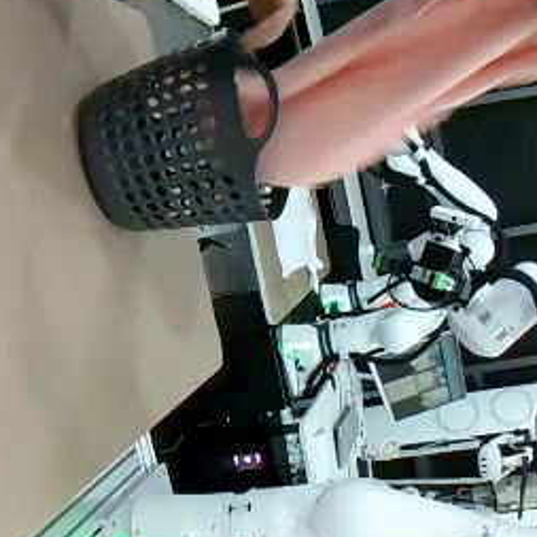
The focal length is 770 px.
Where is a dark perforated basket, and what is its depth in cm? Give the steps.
Pixel: (170, 156)
Edge pixels: (172, 54), (186, 225)
Span in the image = sqrt((186 - 172)**2 + (225 - 54)**2) = 172 px
Physical span ~ 20.2 cm
Distance from the camera = focal length * physical span / span in the image = 770 * 20.2 / 172 = 90.4 cm
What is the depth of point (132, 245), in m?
0.982
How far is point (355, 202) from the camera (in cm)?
403.7
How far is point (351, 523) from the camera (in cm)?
100.8
